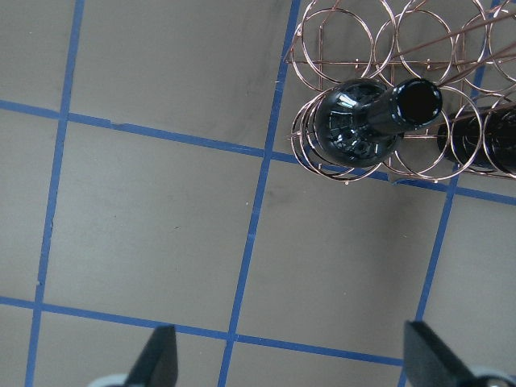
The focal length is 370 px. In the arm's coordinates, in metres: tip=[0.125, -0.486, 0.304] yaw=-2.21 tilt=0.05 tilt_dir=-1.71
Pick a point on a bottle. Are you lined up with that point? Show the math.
Bottle: at (363, 118)
Spot straight below the gripper: (260, 223)
Error right in the picture ≈ 0.066 m
Error up in the picture ≈ 0.104 m
Picture right, in the arm's axes = (cos(yaw), sin(yaw)) = (cos(-2.21), sin(-2.21)) = (-0.597, -0.803)
Picture up, in the arm's axes = (-sin(yaw), cos(yaw)) = (0.803, -0.597)
Move = error right * picture right + error up * picture up = 0.066 * (-0.597, -0.803) + 0.104 * (0.803, -0.597) = (0.044, -0.115) m
Goal = tip + move = (0.125, -0.486) + (0.044, -0.115) = (0.169, -0.601) m
Distance to move = sqrt(0.044^2 + (-0.115)^2) = 0.123 m
Lined up (within 0.02 m)? 0.123 >= 0.02, so no
